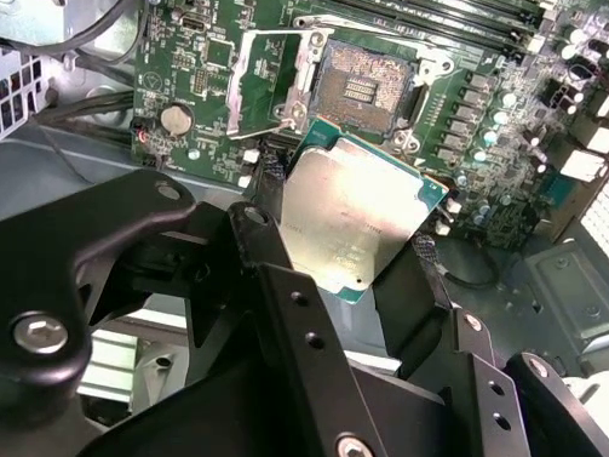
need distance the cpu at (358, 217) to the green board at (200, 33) 20.6 cm
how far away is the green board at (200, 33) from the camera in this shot 29.7 cm
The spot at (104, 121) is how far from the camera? 34.9 cm
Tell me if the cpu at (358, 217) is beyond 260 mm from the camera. no
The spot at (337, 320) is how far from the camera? 26.7 cm
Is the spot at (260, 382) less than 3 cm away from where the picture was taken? no
